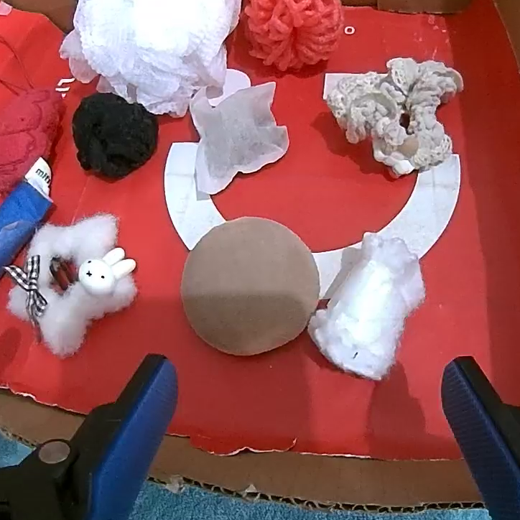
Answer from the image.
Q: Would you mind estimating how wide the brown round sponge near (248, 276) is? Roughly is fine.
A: Somewhere near 2 inches.
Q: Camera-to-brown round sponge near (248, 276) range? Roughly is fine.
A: The brown round sponge near (248, 276) sits about 7 inches away.
